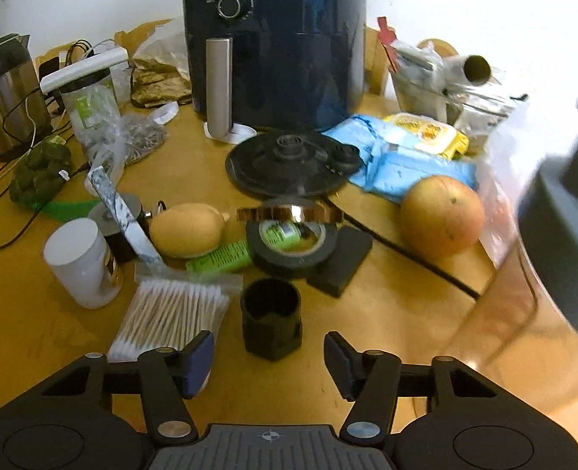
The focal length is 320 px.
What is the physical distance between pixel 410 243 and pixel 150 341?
0.23 m

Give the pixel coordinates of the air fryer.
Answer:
(273,42)

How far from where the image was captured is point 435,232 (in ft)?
0.80

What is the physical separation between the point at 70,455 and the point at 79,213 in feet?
1.16

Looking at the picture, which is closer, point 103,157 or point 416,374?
point 416,374

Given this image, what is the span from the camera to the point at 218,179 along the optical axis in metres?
0.36

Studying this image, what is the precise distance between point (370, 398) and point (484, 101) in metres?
0.41

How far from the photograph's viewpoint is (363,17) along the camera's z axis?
395 millimetres

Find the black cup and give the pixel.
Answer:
[270,317]

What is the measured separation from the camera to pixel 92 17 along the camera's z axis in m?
0.75

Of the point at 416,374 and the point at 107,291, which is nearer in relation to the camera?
the point at 416,374

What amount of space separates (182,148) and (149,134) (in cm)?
5.9

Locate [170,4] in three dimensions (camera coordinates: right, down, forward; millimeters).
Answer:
(-316, -654, 680)

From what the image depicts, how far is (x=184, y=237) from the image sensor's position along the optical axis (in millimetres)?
248

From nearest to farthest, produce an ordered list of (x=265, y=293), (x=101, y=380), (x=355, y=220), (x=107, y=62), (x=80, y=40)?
(x=101, y=380) < (x=265, y=293) < (x=355, y=220) < (x=107, y=62) < (x=80, y=40)

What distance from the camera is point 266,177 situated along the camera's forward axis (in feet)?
1.10

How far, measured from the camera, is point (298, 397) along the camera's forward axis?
0.629ft

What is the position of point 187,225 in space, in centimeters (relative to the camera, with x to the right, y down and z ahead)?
(-8.1, -0.8, 24.9)

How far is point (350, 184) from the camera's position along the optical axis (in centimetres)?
35.5

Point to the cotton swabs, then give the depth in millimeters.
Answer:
[174,312], 213 millimeters
